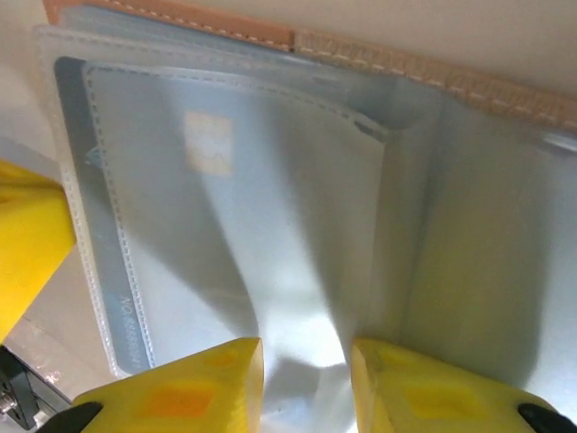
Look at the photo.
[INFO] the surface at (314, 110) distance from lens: 0.066 m
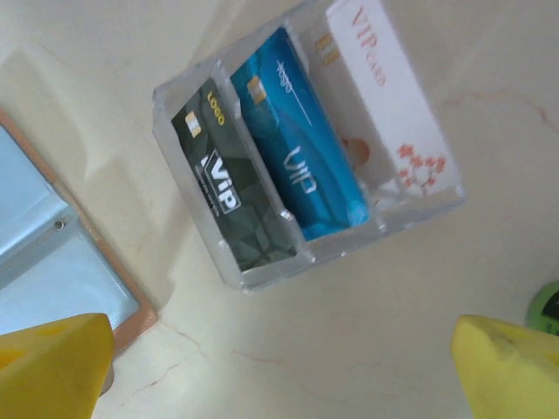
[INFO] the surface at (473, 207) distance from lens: 0.198 m
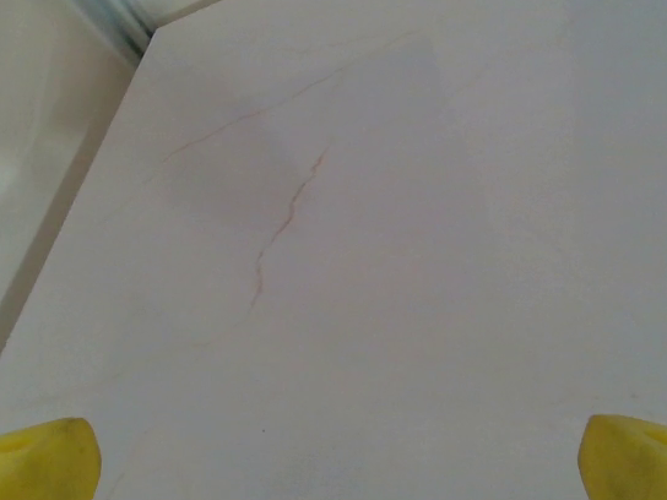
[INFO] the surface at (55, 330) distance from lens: 0.287 m
